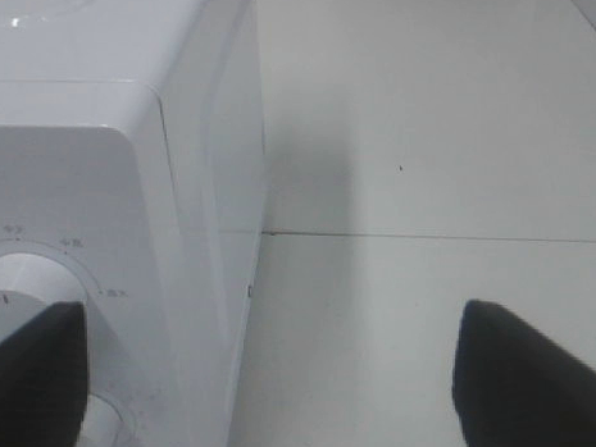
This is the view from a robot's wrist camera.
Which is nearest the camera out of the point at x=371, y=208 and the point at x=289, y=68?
The point at x=371, y=208.
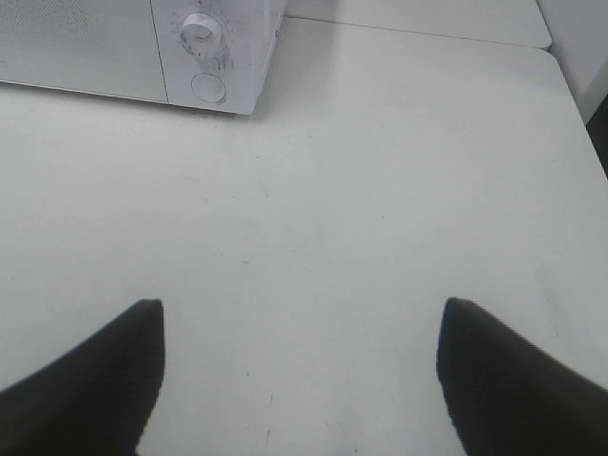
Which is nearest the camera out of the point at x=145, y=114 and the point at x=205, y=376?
The point at x=205, y=376.
